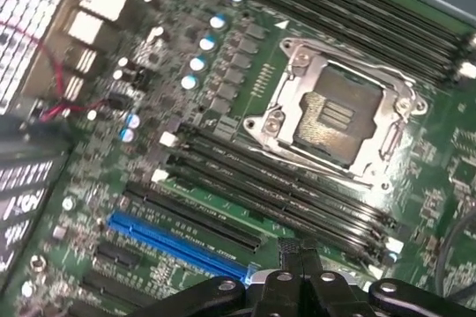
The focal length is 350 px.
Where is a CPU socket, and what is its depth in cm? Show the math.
Pixel: (333, 120)
Edge pixels: (275, 92), (400, 138)
Size in pixels = √((400 − 275)² + (138 − 92)²) = 133 px
Physical size ≈ 8.5 cm
Depth = focal length × physical size / size in pixels = 350 × 8.5 / 133 = 22.4 cm
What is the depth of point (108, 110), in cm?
21.9
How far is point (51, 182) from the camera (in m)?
0.214
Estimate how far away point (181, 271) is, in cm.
21.9
